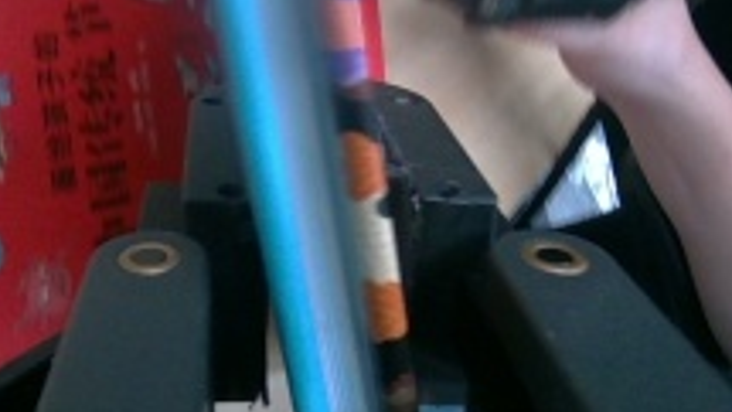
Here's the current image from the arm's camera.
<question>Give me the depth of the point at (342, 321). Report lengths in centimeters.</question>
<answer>7.4 cm</answer>
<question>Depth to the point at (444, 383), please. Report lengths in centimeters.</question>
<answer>8.5 cm</answer>
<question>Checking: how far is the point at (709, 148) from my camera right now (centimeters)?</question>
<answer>36.8 cm</answer>
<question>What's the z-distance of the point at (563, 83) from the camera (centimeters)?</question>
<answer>50.9 cm</answer>
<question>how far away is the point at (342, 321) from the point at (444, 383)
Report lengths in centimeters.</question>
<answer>1.7 cm</answer>
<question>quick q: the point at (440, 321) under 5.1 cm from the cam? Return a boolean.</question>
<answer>False</answer>
